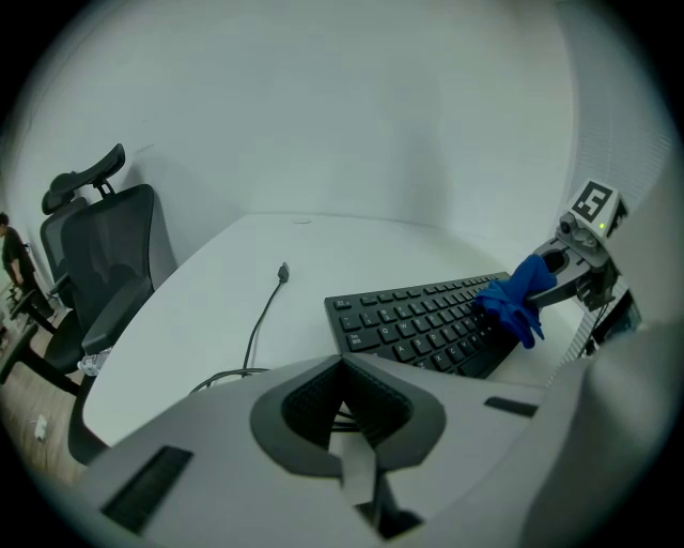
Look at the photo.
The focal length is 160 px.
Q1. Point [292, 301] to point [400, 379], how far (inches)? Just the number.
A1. 5.9

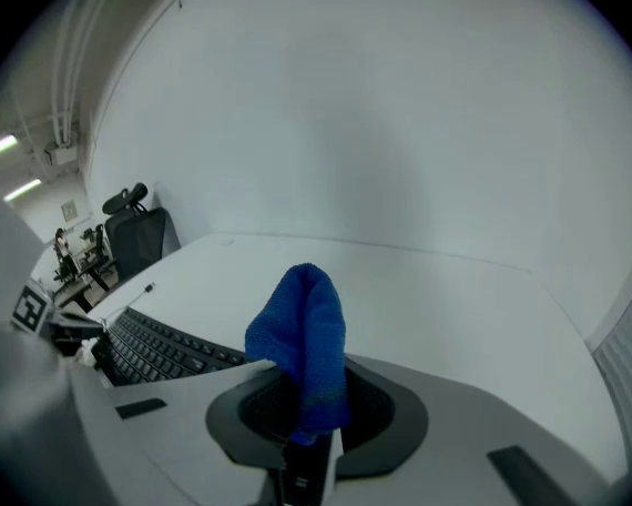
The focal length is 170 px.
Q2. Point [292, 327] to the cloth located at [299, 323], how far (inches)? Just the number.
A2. 0.2

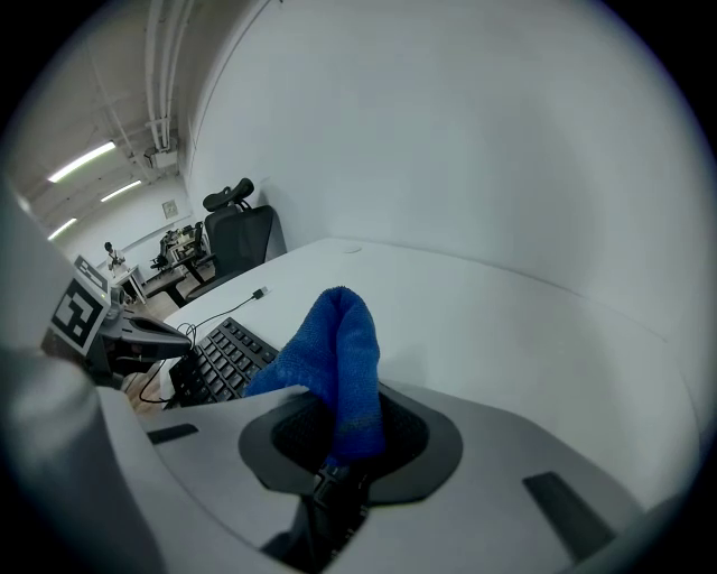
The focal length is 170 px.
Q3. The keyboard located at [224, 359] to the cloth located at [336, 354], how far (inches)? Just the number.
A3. 6.6

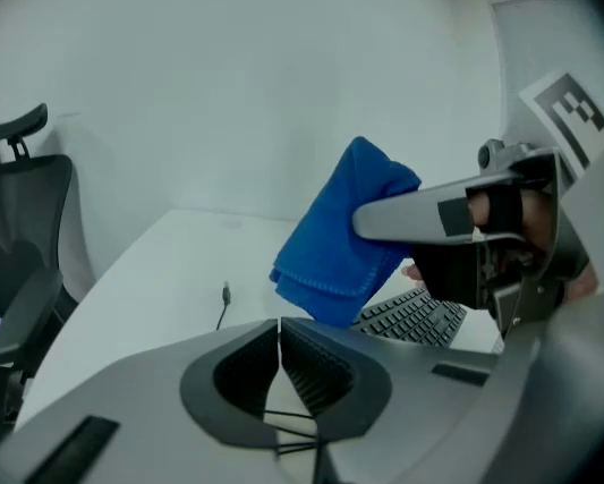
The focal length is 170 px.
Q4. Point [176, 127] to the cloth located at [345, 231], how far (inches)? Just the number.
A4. 21.6

